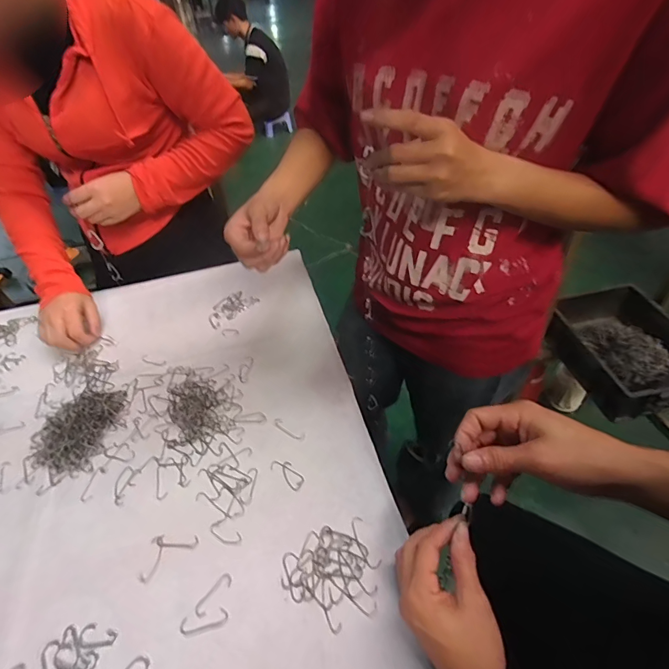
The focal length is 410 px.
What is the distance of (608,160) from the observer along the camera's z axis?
0.434 m

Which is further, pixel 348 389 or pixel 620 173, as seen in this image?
pixel 348 389

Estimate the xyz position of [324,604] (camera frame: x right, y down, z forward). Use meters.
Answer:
(-0.010, 0.248, 0.386)

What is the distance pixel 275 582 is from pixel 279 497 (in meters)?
0.083

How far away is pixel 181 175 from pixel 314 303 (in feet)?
1.038

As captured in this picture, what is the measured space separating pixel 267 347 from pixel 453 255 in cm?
29.7

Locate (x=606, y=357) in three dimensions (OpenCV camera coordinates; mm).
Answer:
(650, 52, 1021)

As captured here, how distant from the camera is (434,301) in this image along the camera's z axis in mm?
575

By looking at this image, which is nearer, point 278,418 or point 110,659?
point 110,659

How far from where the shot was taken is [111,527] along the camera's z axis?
446 mm

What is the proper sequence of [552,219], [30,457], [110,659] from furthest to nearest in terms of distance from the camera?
[30,457] → [552,219] → [110,659]

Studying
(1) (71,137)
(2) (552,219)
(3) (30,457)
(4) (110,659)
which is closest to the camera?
(4) (110,659)

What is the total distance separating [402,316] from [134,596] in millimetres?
476

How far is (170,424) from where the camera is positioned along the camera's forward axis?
53.6 centimetres

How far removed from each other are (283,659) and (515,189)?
485 millimetres

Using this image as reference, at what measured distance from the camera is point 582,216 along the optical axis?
454 mm

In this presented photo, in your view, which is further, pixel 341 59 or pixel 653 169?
pixel 341 59

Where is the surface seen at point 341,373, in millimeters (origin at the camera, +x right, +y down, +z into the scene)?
(9, 54, 583)

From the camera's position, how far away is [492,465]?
332 millimetres

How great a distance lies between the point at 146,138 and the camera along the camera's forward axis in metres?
0.660

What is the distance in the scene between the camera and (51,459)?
1.636 feet

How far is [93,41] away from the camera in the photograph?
0.551 m

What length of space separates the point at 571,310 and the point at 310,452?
3.221ft
